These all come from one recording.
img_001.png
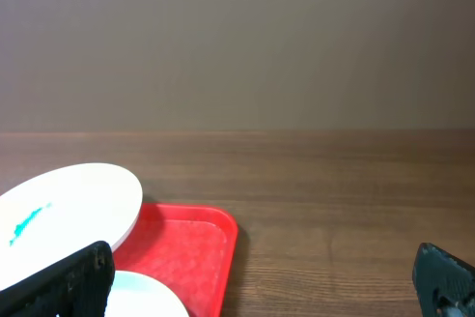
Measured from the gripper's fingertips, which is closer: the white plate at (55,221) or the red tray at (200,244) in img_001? The red tray
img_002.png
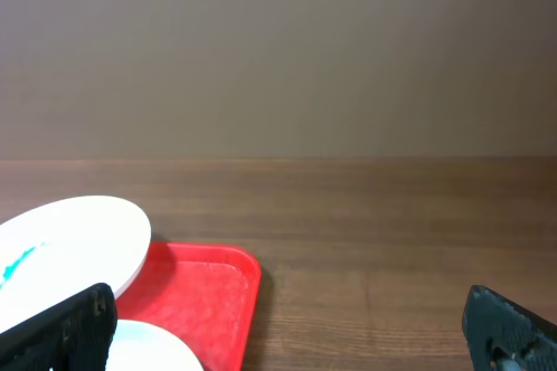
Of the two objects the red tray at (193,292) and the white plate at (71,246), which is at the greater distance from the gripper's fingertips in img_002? The white plate
